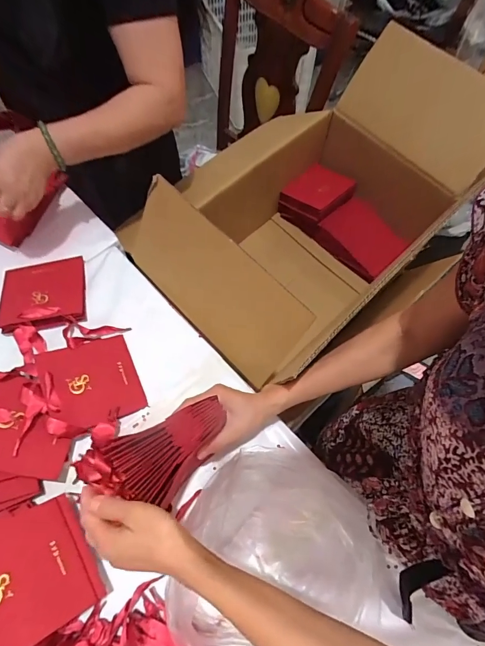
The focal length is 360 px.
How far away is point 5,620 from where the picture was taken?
0.37 meters

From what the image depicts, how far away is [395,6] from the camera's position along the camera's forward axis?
171.4 centimetres

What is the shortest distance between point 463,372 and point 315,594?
15.32 inches

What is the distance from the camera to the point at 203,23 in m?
2.02

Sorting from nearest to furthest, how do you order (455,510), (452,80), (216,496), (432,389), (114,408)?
(455,510)
(432,389)
(216,496)
(114,408)
(452,80)

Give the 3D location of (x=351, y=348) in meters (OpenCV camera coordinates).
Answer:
(0.143, 0.038, 0.470)

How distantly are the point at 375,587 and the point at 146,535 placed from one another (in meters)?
0.32

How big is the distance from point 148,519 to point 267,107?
4.180 ft

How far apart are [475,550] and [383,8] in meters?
2.13

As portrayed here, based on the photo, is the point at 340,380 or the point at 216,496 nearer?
the point at 216,496

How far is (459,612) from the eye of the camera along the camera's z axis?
382 mm

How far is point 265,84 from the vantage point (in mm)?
1131

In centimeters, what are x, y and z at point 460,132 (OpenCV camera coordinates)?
(70.5, -60.7, 121.0)

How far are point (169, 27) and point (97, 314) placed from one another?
460mm

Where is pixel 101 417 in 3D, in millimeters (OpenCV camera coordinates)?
(-215, 148, 535)

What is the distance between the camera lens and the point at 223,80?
119.6 cm

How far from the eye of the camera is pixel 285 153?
0.83 meters

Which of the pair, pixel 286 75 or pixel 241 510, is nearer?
pixel 241 510

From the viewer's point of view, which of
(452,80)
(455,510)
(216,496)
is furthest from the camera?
(452,80)

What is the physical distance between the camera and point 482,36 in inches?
63.03

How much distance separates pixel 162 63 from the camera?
0.64 metres

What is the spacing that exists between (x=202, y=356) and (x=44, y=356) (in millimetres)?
247

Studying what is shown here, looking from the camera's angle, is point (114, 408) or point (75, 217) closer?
point (114, 408)
